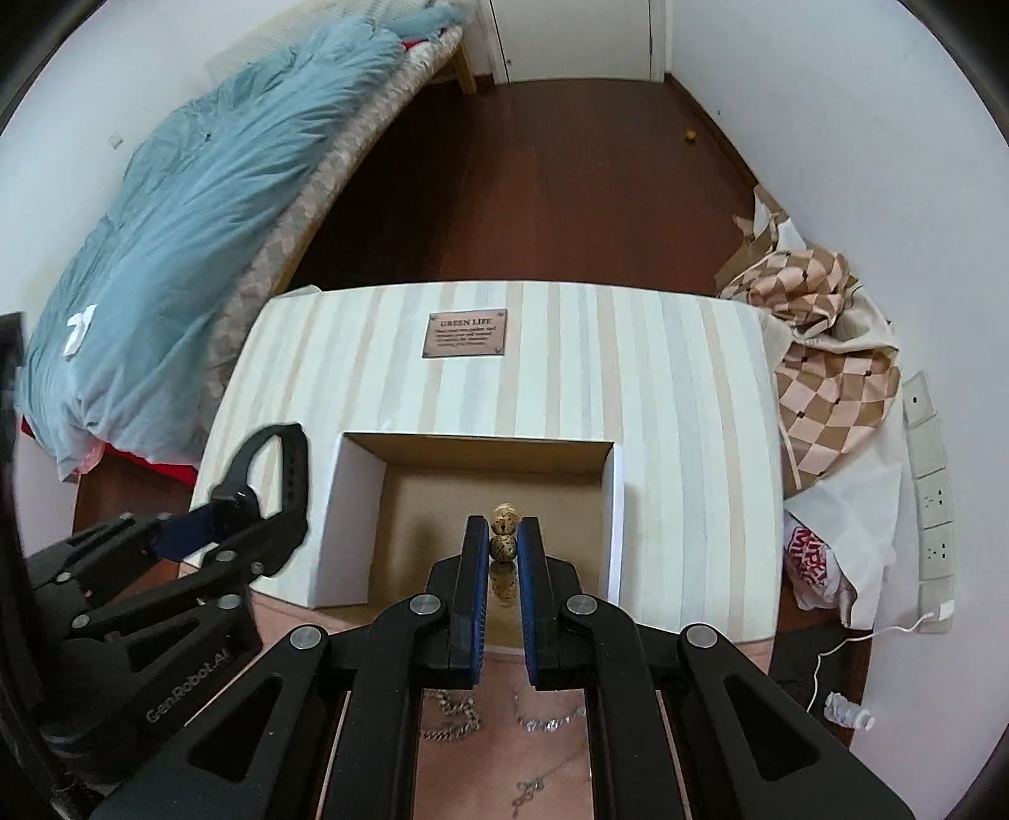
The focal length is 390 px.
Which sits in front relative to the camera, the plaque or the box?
The box.
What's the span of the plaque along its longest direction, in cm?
~7.5 centimeters.
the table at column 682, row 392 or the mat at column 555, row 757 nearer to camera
The mat.
